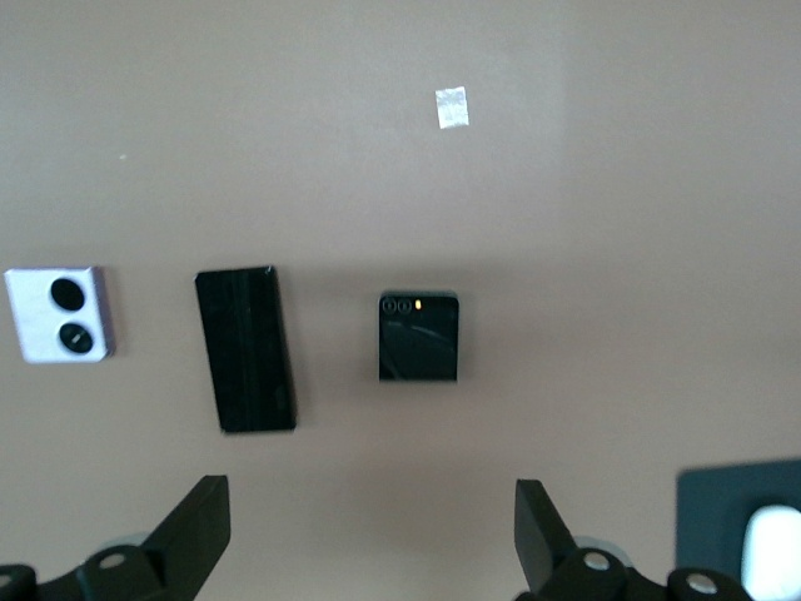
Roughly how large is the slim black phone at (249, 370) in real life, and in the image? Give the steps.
Real size ≈ 15.2 cm
Endpoints: (234, 269), (258, 430)
Size in the image = √((258 − 234)² + (430 − 269)²) = 163 px
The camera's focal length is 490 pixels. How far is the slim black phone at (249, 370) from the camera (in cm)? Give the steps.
Distance = focal length × real size ÷ size in the image = 490 × 15.2 ÷ 163 = 45.7 cm
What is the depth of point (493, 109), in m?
0.397
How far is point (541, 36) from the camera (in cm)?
38.3
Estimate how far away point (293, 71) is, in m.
0.391
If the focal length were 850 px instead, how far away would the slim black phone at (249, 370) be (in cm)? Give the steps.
Distance = focal length × real size ÷ size in the image = 850 × 15.2 ÷ 163 = 79.3 cm
